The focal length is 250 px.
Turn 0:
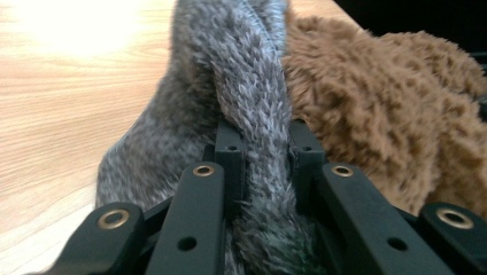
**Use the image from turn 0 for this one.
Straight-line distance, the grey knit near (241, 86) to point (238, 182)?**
3.5 centimetres

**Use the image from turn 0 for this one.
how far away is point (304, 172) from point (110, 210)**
5.8 centimetres

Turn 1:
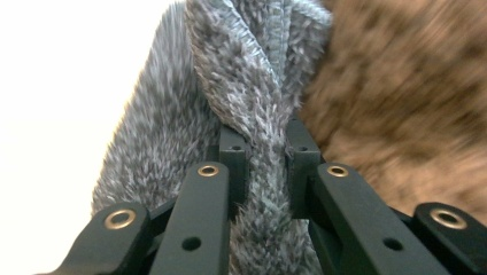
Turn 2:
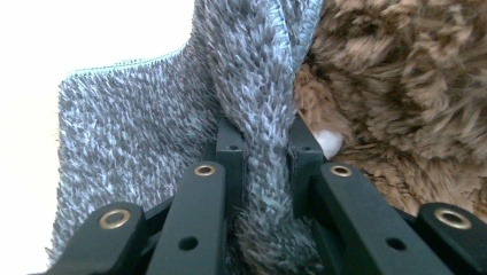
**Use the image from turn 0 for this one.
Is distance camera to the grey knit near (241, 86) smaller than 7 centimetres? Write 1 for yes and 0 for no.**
0

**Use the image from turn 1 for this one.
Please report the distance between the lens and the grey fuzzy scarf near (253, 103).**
8.9 centimetres

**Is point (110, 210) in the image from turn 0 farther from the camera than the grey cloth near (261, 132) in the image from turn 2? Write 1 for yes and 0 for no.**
0

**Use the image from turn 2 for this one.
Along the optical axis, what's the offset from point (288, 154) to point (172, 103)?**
6.0 centimetres

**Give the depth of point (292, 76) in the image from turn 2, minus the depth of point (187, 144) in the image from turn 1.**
-4.0 centimetres

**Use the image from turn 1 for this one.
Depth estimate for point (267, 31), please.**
9.4 centimetres

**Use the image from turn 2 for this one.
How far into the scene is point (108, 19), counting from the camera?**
17.4 centimetres

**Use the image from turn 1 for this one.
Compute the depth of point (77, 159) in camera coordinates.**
16.6 centimetres

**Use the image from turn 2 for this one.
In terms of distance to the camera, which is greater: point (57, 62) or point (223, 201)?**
point (57, 62)

